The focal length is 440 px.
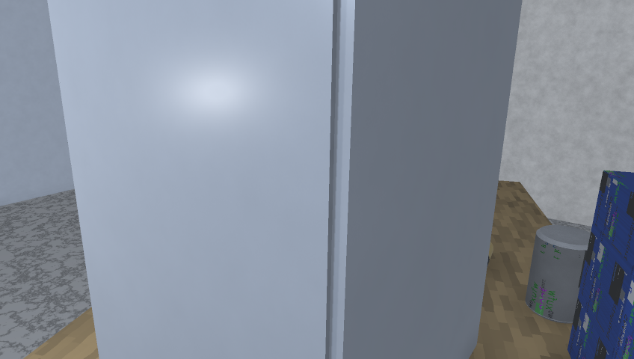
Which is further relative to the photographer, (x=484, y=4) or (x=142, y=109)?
(x=484, y=4)

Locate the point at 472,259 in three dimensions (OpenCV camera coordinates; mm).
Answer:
(154, 79, 435)

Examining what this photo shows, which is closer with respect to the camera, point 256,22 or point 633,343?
point 256,22

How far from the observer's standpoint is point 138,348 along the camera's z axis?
0.360 meters

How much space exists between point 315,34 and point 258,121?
0.056 meters

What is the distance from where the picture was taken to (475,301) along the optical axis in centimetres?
47.7

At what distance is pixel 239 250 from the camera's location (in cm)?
25.9

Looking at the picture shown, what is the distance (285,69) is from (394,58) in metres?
0.057

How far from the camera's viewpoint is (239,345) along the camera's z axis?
27.9cm

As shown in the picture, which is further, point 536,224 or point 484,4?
point 536,224

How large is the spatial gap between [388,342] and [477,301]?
9.46 inches

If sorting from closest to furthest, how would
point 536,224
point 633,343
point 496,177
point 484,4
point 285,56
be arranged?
point 285,56 → point 484,4 → point 633,343 → point 496,177 → point 536,224

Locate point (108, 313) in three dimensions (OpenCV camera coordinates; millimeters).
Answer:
(-179, 115, 378)

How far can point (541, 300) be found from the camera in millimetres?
574

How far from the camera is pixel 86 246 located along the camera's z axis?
1.233 feet

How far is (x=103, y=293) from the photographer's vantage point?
1.234ft

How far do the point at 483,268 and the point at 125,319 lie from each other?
0.361 metres

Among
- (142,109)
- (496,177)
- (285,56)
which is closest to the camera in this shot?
(285,56)

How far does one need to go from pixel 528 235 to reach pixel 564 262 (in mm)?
314

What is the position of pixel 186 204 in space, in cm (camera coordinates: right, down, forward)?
(-8.3, 1.6, 28.0)

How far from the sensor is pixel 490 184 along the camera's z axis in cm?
44.0

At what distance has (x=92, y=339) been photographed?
1.717ft

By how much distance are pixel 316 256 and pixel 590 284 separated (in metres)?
0.381
